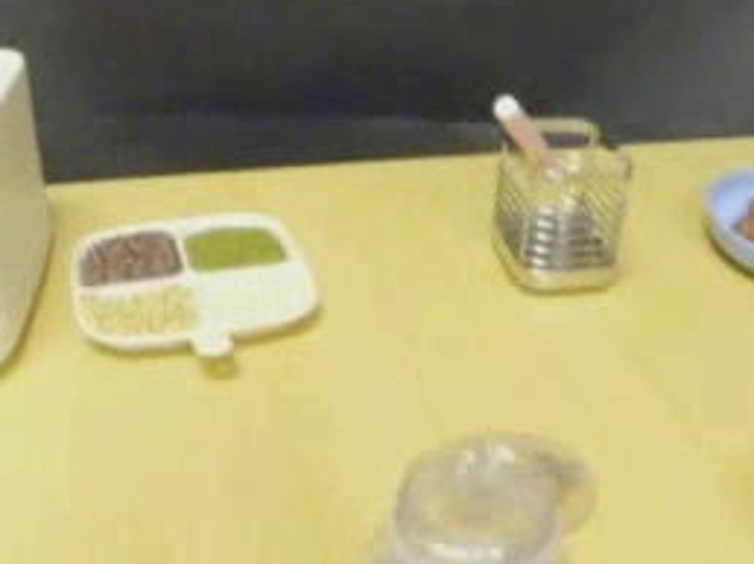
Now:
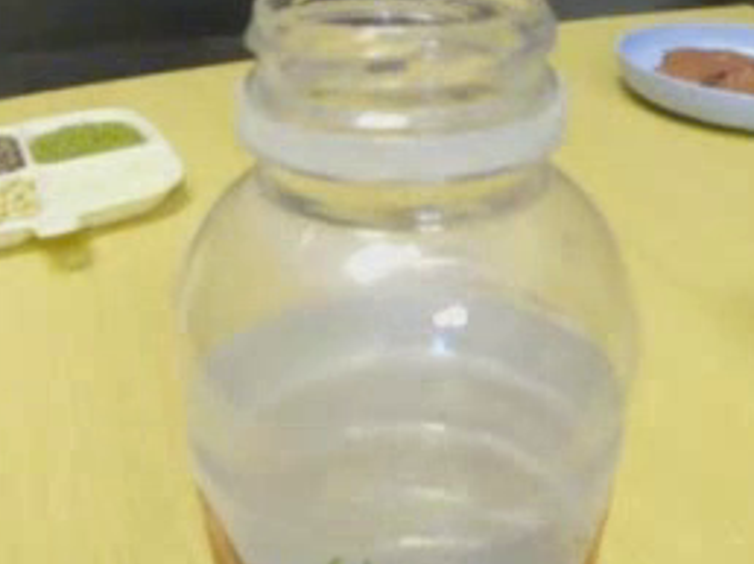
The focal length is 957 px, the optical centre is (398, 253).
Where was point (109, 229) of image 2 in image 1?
[253, 342]
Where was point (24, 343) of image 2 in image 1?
[177, 444]
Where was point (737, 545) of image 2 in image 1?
out of view
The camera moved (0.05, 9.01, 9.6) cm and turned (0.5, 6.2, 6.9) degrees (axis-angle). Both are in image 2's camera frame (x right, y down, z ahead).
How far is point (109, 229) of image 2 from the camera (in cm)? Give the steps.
Same point in image 1: (253, 342)
Lens distortion: too large to triangulate
Depth by eye ≈ 44.8 cm
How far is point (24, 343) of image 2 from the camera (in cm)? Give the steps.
Same point in image 1: (177, 444)
Lens distortion: too large to triangulate
Depth by eye ≈ 35.9 cm
